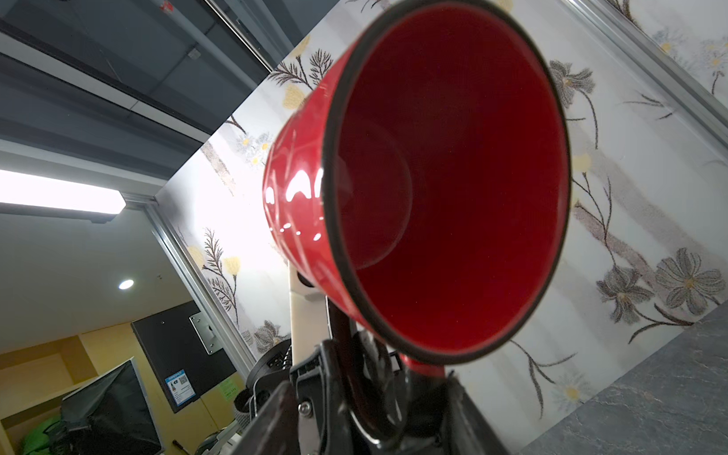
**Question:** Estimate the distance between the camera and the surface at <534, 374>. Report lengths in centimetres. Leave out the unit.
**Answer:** 60.1

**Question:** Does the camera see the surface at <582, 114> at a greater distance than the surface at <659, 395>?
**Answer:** Yes

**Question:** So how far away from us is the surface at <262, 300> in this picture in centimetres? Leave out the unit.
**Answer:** 74.4

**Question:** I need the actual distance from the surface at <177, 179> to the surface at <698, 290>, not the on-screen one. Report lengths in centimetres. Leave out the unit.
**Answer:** 117.9

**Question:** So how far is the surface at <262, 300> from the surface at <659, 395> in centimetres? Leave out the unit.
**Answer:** 75.6

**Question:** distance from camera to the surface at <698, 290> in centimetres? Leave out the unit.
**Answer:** 54.6

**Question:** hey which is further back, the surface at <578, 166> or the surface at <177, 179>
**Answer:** surface at <177, 179>

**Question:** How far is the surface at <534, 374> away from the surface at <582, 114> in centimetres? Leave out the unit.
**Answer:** 50.3

